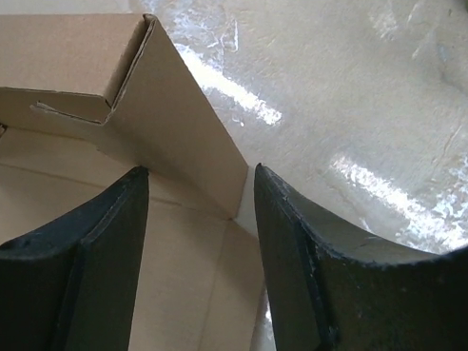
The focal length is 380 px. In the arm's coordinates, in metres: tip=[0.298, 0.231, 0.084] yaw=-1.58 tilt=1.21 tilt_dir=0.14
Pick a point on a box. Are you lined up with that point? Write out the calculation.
Box: at (69, 101)
Going straight down, the gripper lands at: (199, 173)
Error right in the picture ≈ -0.014 m
Error up in the picture ≈ 0.009 m
Picture right, in the arm's axes = (cos(yaw), sin(yaw)) = (cos(-1.58), sin(-1.58)) = (-0.009, -1.000)
Picture up, in the arm's axes = (-sin(yaw), cos(yaw)) = (1.000, -0.009)
Move = error right × picture right + error up × picture up = -0.014 × (-0.009, -1.000) + 0.009 × (1.000, -0.009) = (0.009, 0.014) m
Target = tip + move = (0.298, 0.231) + (0.009, 0.014) = (0.307, 0.245) m
Length of the move = √(0.009² + 0.014²) = 0.017 m
Lined up (within 0.02 m)? 0.017 < 0.02, so yes
